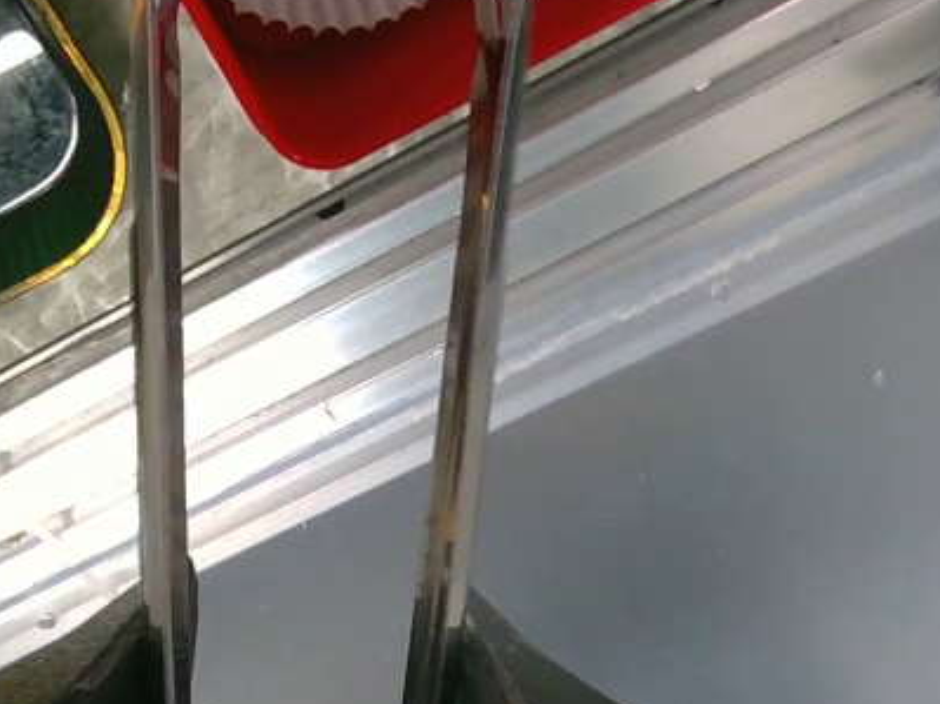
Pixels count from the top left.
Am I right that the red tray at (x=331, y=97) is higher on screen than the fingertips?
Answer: Yes.
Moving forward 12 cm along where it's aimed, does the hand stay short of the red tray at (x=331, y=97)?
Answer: No.
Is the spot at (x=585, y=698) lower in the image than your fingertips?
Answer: Yes.
